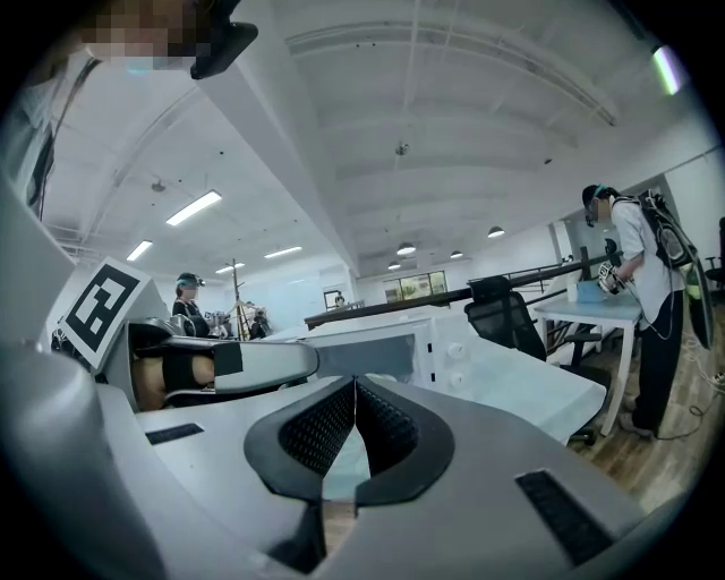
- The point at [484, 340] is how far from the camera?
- 75.6cm
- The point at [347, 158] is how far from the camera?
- 248.2cm
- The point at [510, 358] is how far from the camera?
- 49.1cm
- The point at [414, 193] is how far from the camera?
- 355.7cm
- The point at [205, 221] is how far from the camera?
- 284.7cm
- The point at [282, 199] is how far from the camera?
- 315.5cm
